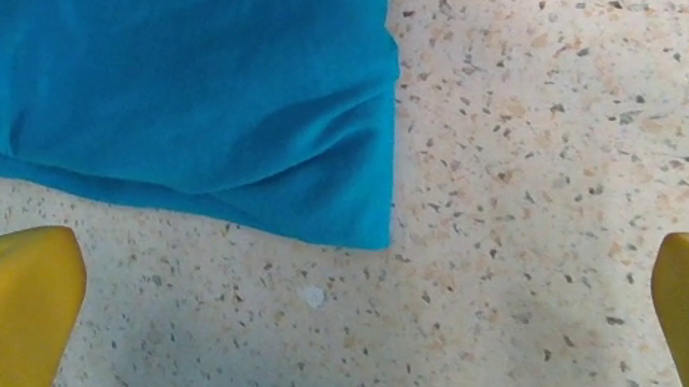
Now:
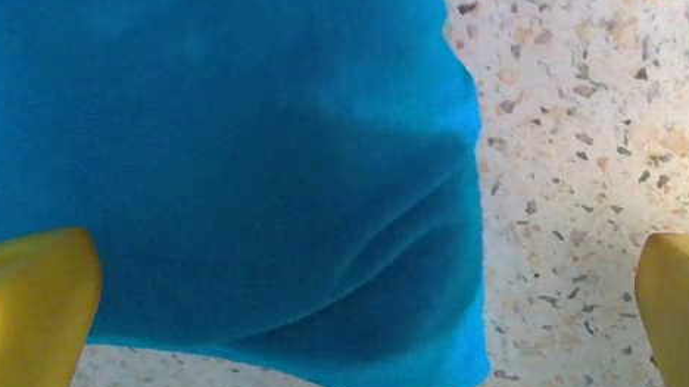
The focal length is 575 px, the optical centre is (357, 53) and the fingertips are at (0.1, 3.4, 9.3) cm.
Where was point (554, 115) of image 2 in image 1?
[449, 84]
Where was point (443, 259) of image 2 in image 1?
[365, 154]
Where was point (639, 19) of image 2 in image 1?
[502, 30]
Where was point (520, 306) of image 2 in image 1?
[416, 210]
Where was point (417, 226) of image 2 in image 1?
[349, 124]
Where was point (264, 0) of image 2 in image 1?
out of view
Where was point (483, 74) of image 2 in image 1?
[412, 55]
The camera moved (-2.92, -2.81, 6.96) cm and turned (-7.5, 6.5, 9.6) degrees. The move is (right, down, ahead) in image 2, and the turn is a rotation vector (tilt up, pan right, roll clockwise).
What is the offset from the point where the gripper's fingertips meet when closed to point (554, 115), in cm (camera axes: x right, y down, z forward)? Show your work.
Same point in image 1: (449, 84)
Lens distortion: small
With the camera's turn undone = (449, 84) rotated by (7.5, -6.5, -9.6) degrees = (381, -1)
Shift in x = 381 - 554 = -173 px
Pixels from centre = 381 - 357 = 24 px
Depth = (focal length * move right - pixels from centre * move ahead) / shift = (575 * (-2.92) - 24 * 6.96) / (-173) = (-1679 - 167.04) / (-173) = -1846.04 / (-173) = 10.7 cm
Right of the camera = (x - centre x) * depth / focal length = (554 - 357) * 10.7 / 575 = 3.7 cm
Down from the camera = (y - centre y) * depth / focal length = (115 - 53) * 10.7 / 575 = 1.2 cm
From the fingertips = (right, down, depth) - fingertips = (3.7, 1.2, 10.7) - (0.1, 3.4, 9.3) = (3.6, -2.2, 1.4) cm
Is that point where the fingertips would close? no
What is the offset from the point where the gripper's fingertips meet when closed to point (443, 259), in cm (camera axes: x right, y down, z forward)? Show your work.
Same point in image 1: (365, 154)
Lens distortion: small
With the camera's turn undone = (365, 154) rotated by (7.5, -6.5, -9.6) degrees = (310, 81)
Shift in y = 81 - 259 = -178 px
Pixels from centre = 81 - 53 = 28 px
Depth = (focal length * move down - pixels from centre * move ahead) / shift = (575 * (-2.81) - 28 * 6.96) / (-178) = (-1615.75 - 194.88) / (-178) = -1810.63 / (-178) = 10.2 cm
Right of the camera = (x - centre x) * depth / focal length = (443 - 357) * 10.2 / 575 = 1.5 cm
Down from the camera = (y - centre y) * depth / focal length = (259 - 53) * 10.2 / 575 = 3.7 cm
From the fingertips = (right, down, depth) - fingertips = (1.5, 3.7, 10.2) - (0.1, 3.4, 9.3) = (1.4, 0.3, 0.9) cm
Is that point where the fingertips would close? maybe
